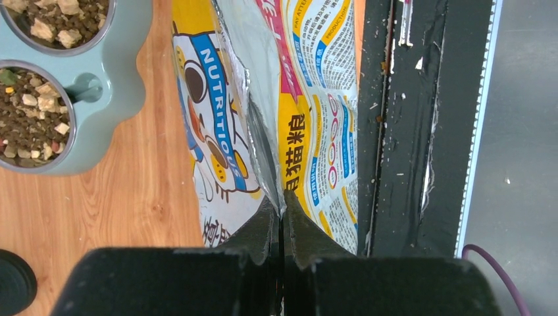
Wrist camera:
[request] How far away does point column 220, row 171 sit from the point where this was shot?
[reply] 8 inches
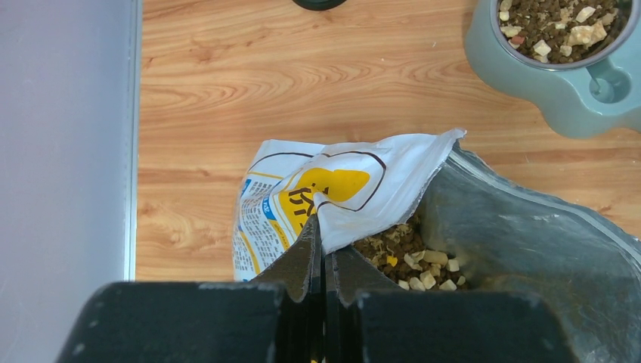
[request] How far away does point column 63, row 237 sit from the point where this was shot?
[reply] 17 inches
